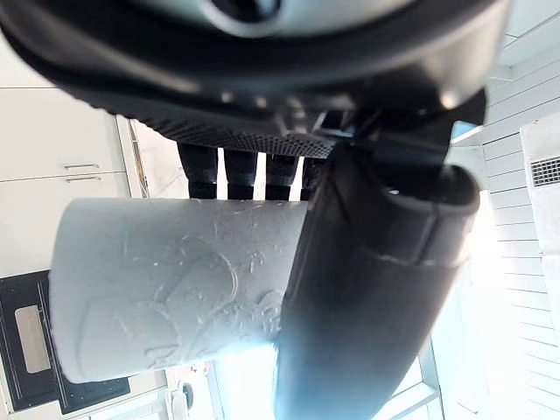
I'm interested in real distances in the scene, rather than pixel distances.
A straight line from the spot at x=322, y=148 to the spot at x=438, y=129 would be 38mm long.
The z-distance from the camera to the spot at x=125, y=297 is 74mm.
The spot at x=126, y=297 is at a depth of 74mm.
A string stretched from the spot at x=178, y=137 to the spot at x=125, y=297 would measure 47mm.
The spot at x=154, y=262 and the spot at x=362, y=354 sit about 63mm from each other.
Seen from the camera, the spot at x=154, y=262 lies at a depth of 79mm.
